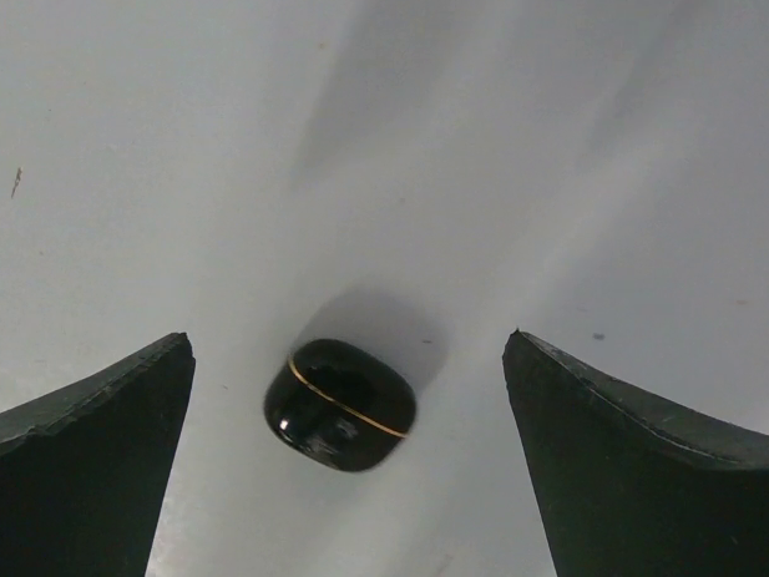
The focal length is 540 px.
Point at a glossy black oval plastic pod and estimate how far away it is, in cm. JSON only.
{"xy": [339, 401], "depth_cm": 18.7}
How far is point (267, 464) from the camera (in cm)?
22.2
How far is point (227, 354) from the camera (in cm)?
20.2
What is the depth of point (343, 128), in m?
0.17
